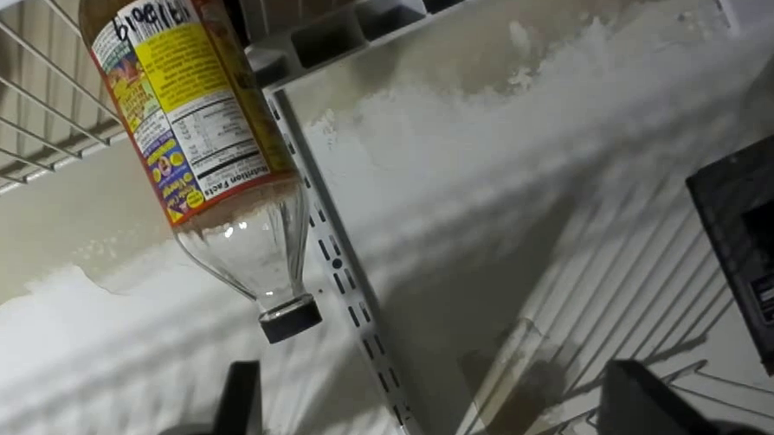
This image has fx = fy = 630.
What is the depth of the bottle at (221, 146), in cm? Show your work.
Actual size ≈ 6.3 cm
Endpoints: (150, 180), (273, 122)
Size in the image = √((273 - 150)² + (180 - 122)²) = 136 px
Distance from the camera = focal length · actual size / size in the image = 630 · 6.3 / 136 = 29.2 cm
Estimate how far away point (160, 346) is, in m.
0.561
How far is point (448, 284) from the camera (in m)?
0.557
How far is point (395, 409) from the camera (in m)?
0.552
